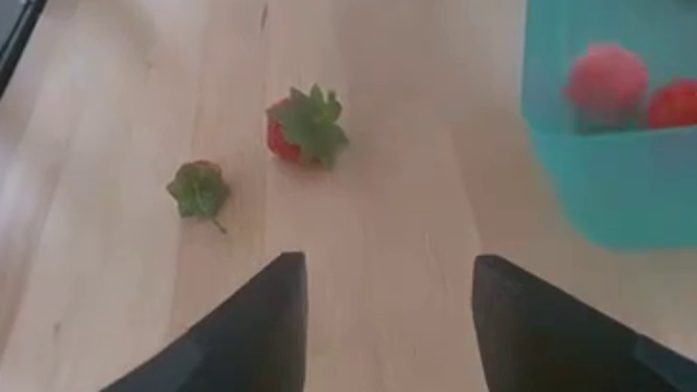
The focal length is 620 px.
The range from the camera to the point at 665,321 is 0.202m.
The scene depth at the strawberries at 298,131 is 0.288m.
A straight line from the strawberries at 298,131 to the point at 515,104 would be 0.100m long.
Between the point at 517,148 and the point at 369,185, the distance is 0.067m.
